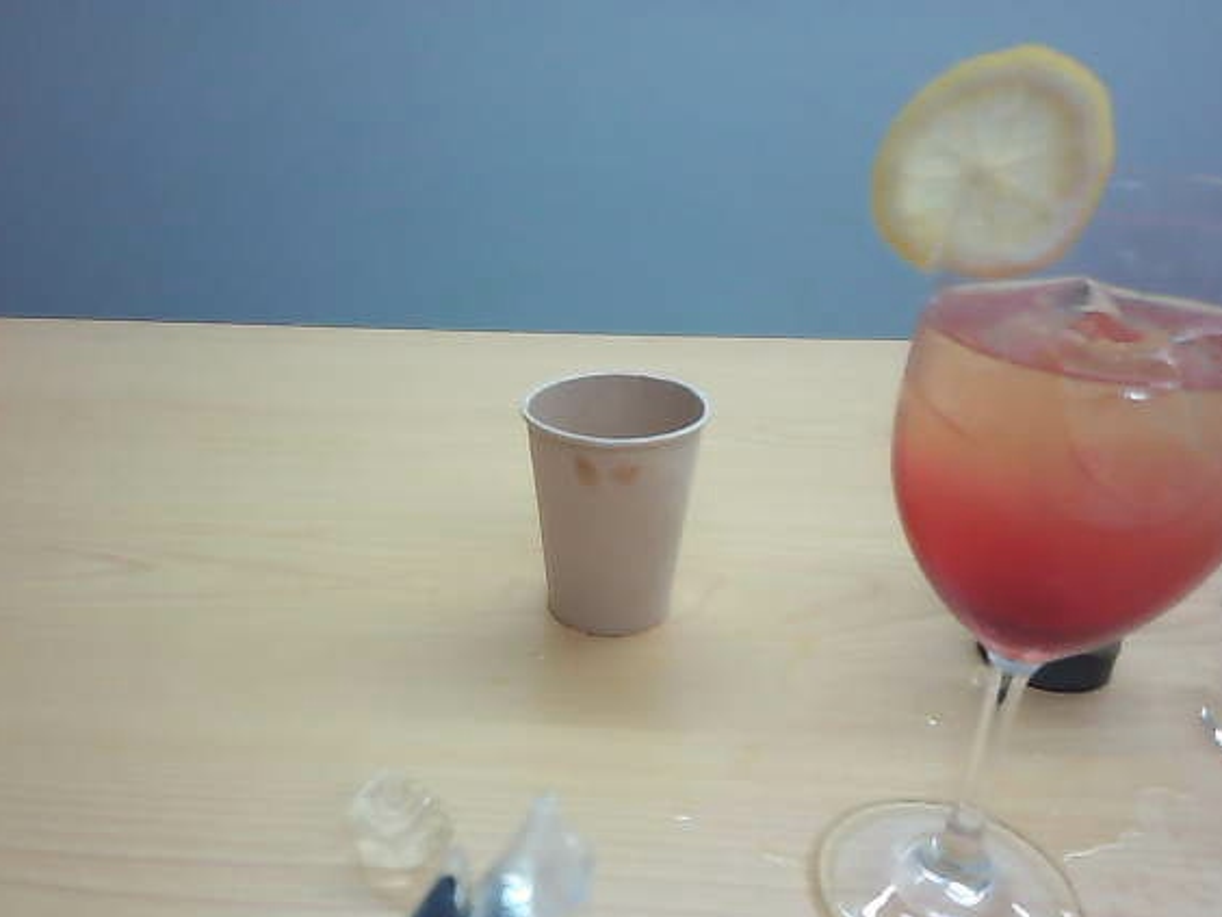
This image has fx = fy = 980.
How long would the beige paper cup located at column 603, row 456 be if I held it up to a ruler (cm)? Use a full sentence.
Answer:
The longest visible dimension of the beige paper cup located at column 603, row 456 is 11.1 cm.
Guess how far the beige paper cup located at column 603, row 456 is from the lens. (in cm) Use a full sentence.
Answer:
The estimated depth of the beige paper cup located at column 603, row 456 from the camera is 36.1 cm.
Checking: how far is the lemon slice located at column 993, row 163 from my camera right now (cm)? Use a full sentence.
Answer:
The lemon slice located at column 993, row 163 has a depth from the camera of 20.8 cm.
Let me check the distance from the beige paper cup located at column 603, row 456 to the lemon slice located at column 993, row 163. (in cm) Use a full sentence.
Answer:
The Euclidean distance from the beige paper cup located at column 603, row 456 to the lemon slice located at column 993, row 163 measures 17.8 cm.
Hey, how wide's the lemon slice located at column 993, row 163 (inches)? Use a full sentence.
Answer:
The lemon slice located at column 993, row 163 is roughly 1.9 in across.
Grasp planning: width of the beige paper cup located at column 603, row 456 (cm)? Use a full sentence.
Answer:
Measured across, the beige paper cup located at column 603, row 456 comes to 5.9 cm.
